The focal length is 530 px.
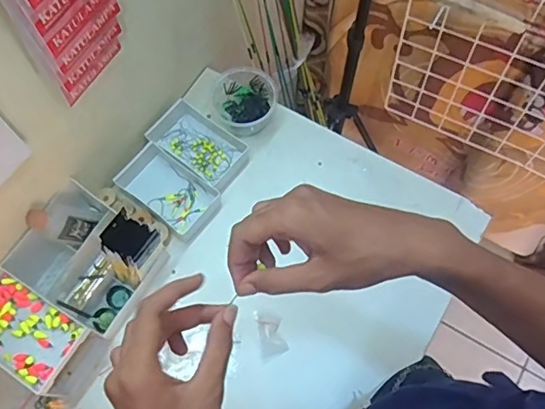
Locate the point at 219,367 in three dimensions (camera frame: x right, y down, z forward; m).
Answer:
(-0.036, 0.111, 0.357)

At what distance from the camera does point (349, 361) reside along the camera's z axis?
0.71 metres

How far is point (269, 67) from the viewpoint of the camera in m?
0.82

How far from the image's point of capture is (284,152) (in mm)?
798

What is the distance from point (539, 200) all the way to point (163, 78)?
0.90 m

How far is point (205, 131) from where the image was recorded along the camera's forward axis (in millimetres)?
815

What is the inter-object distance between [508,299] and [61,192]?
21.10 inches

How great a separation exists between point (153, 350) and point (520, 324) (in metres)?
0.25

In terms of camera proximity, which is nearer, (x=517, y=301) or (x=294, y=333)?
(x=517, y=301)

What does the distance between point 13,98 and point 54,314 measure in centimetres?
26.2

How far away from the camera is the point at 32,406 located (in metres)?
0.66

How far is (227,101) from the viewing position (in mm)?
817

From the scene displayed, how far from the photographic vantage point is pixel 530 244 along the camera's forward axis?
1379mm

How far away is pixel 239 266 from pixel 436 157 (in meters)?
1.06

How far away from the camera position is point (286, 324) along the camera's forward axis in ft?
2.32

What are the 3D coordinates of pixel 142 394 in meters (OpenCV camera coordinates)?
(-0.081, 0.117, 0.321)

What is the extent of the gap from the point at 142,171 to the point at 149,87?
4.82 inches

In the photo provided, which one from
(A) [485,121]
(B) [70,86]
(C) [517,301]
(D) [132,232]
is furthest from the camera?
(A) [485,121]

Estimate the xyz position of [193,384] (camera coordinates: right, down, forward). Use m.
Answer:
(-0.052, 0.117, 0.341)

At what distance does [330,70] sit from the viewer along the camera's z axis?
124.5 cm

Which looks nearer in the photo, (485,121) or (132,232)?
(132,232)

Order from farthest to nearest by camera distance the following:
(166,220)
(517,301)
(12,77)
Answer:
(166,220) → (12,77) → (517,301)

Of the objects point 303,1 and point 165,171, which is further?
point 303,1
